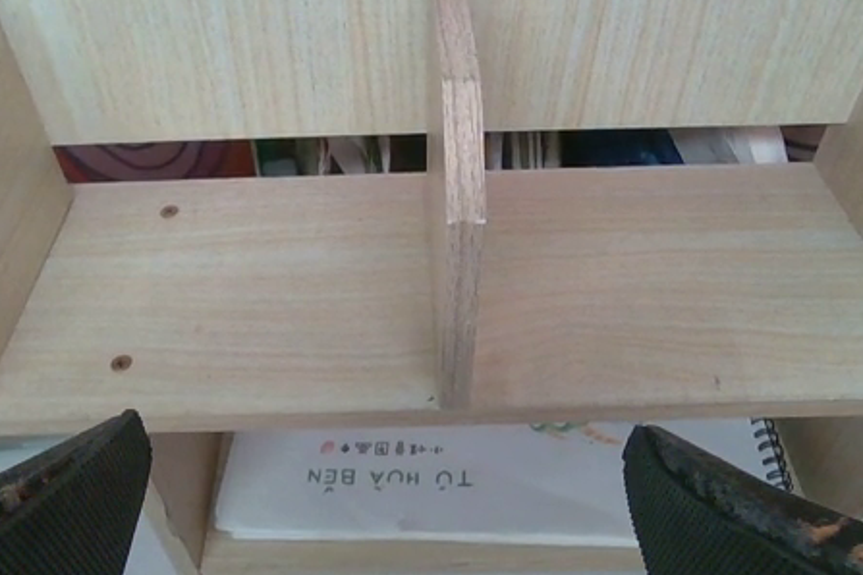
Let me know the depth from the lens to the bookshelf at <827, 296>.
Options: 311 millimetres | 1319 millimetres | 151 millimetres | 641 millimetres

311 millimetres

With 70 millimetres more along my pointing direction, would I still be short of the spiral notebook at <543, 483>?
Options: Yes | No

Yes

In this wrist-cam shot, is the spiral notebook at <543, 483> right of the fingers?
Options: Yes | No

Yes

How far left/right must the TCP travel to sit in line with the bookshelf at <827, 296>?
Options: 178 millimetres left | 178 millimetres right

178 millimetres right

